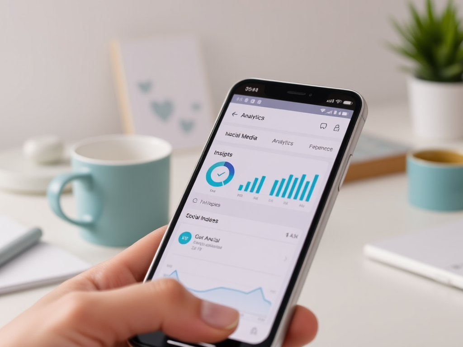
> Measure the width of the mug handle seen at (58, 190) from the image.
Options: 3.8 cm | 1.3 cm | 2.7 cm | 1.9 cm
3.8 cm
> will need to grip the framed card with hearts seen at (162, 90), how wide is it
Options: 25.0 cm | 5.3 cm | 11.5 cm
11.5 cm
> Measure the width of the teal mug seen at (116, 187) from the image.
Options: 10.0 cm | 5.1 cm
10.0 cm
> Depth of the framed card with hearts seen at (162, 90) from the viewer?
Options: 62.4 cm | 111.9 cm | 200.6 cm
111.9 cm
